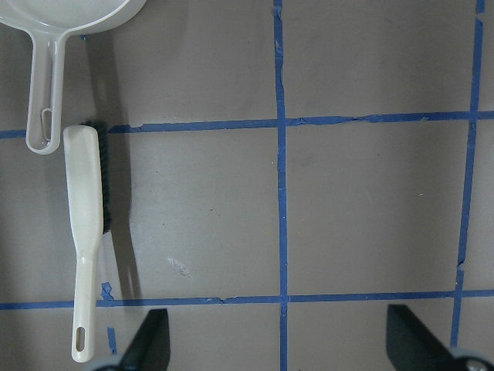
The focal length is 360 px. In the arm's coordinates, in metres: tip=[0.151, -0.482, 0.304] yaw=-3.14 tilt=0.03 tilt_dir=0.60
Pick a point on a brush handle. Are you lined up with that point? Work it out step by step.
Brush handle: at (85, 299)
Where the gripper would land: (263, 199)
Gap right in the picture ≈ -0.211 m
Gap up in the picture ≈ -0.103 m
Picture right, in the arm's axes = (cos(yaw), sin(yaw)) = (cos(-3.14), sin(-3.14)) = (-1.000, -0.002)
Picture up, in the arm's axes = (-sin(yaw), cos(yaw)) = (0.002, -1.000)
Move = gap right × picture right + gap up × picture up = -0.211 × (-1.000, -0.002) + (-0.103) × (0.002, -1.000) = (0.211, 0.103) m
Target = tip + move = (0.151, -0.482) + (0.211, 0.103) = (0.362, -0.379) m
Length of the move = √(0.211² + 0.103²) = 0.235 m
Lined up (within 0.02 m)? 0.235 ≥ 0.02, so no
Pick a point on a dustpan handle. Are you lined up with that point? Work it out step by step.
Dustpan handle: at (49, 48)
Where the gripper would land: (263, 199)
Gap right in the picture ≈ -0.229 m
Gap up in the picture ≈ 0.181 m
Picture right, in the arm's axes = (cos(yaw), sin(yaw)) = (cos(-3.14), sin(-3.14)) = (-1.000, -0.002)
Picture up, in the arm's axes = (-sin(yaw), cos(yaw)) = (0.002, -1.000)
Move = gap right × picture right + gap up × picture up = -0.229 × (-1.000, -0.002) + 0.181 × (0.002, -1.000) = (0.229, -0.181) m
Target = tip + move = (0.151, -0.482) + (0.229, -0.181) = (0.380, -0.663) m
Length of the move = √(0.229² + (-0.181)²) = 0.292 m
Lined up (within 0.02 m)? 0.292 ≥ 0.02, so no
